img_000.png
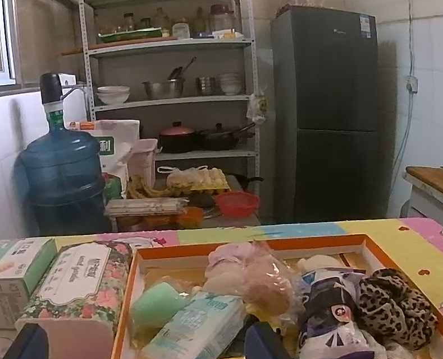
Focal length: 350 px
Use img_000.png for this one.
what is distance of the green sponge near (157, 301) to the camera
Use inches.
11.1
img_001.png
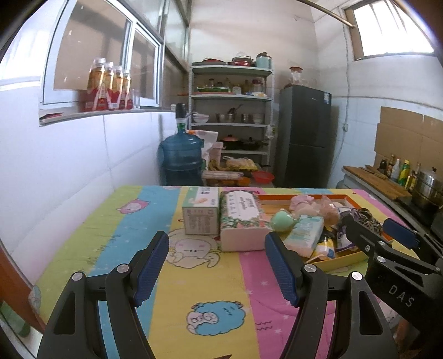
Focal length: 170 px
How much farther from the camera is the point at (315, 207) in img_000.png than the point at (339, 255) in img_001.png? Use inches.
70.8
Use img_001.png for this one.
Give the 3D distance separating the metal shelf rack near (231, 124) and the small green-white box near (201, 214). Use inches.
73.4
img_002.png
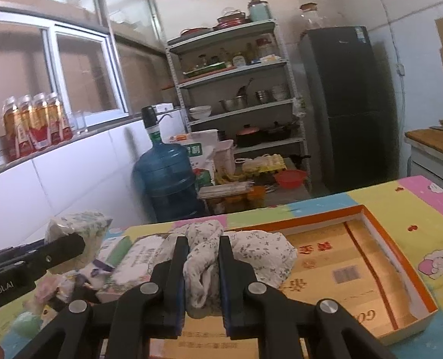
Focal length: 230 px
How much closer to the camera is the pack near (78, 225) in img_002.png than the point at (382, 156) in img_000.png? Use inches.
77.7
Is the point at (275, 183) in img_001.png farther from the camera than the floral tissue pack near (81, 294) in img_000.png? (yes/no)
Yes.
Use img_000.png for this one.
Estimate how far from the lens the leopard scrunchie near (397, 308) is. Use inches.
9.9
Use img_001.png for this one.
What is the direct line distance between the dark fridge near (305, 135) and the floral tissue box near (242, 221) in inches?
74.6
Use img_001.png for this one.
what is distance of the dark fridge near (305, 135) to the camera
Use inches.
68.8
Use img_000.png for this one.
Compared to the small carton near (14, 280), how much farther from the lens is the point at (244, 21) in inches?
72.4
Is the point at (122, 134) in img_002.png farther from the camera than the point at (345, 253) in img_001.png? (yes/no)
Yes.
